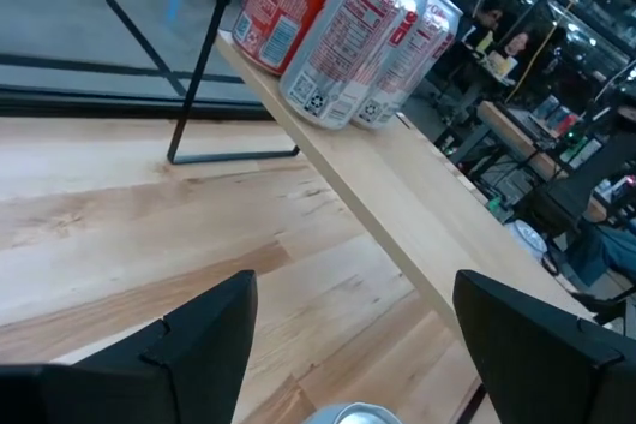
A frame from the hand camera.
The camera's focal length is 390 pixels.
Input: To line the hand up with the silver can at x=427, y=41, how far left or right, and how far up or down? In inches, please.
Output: right 2.7 in, then up 3.1 in
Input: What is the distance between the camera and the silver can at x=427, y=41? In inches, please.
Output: 11.3 in
